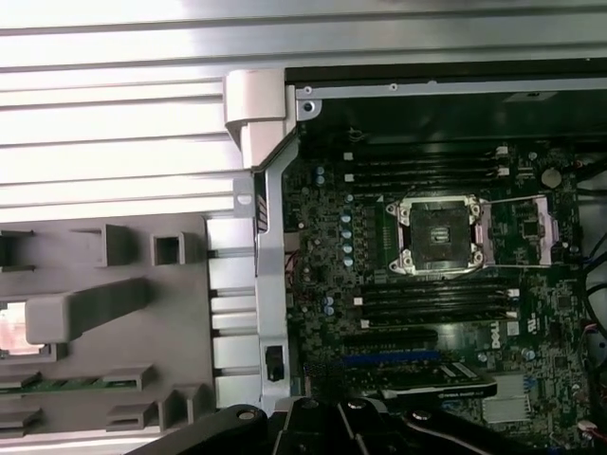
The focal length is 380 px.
| depth at the point at (26, 136) | 38 centimeters |
| depth at the socket located at (435, 232) | 36 centimeters |
| depth at the point at (116, 276) | 37 centimeters |
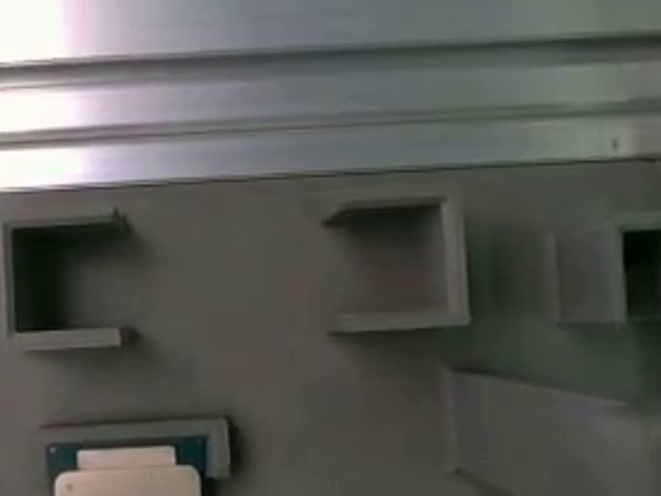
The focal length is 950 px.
| depth at the point at (228, 195) | 29 centimeters |
| depth at the point at (587, 37) | 32 centimeters |
| depth at the point at (520, 331) | 30 centimeters |
